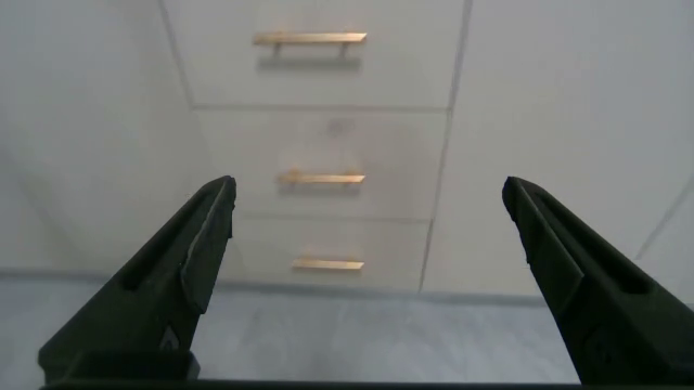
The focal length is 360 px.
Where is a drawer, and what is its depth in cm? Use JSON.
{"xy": [388, 70], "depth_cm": 49.2}
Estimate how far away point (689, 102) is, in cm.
49.6
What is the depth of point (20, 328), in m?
0.863
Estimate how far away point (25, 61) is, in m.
0.532
